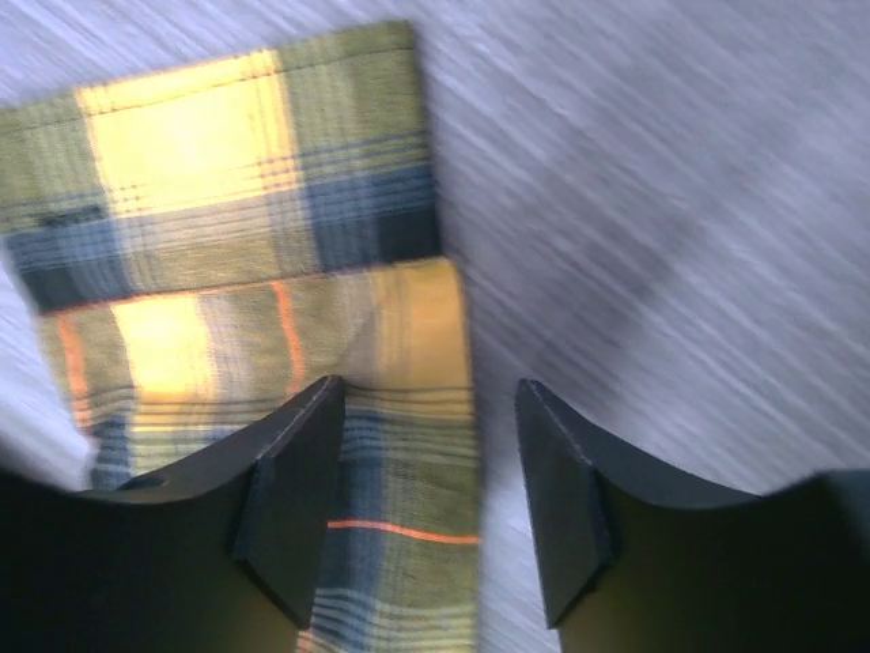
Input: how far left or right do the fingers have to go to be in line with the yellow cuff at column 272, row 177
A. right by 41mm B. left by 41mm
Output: B
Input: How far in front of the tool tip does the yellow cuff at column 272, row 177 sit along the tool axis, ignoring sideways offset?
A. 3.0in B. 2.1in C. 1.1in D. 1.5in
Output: D
